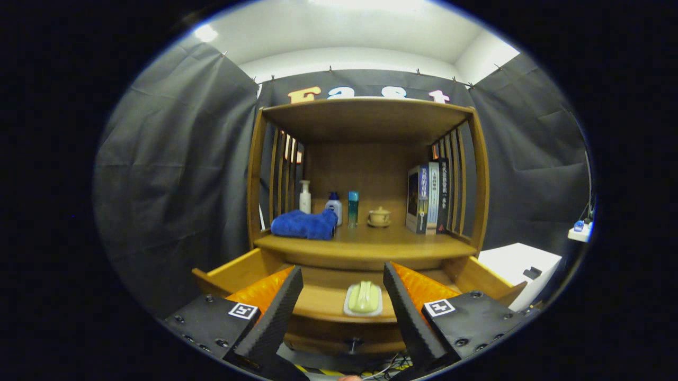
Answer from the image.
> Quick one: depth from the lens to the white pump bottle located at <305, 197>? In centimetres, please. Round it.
Depth: 66 cm.
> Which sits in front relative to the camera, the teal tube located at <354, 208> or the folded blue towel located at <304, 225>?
It's the folded blue towel.
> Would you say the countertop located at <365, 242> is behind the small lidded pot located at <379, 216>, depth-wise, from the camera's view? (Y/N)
N
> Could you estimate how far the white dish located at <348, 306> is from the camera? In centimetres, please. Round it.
I'd estimate 28 cm.
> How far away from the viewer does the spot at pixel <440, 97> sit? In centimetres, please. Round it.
109 cm from the camera.
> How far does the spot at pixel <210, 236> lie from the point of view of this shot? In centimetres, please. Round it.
Roughly 77 cm.
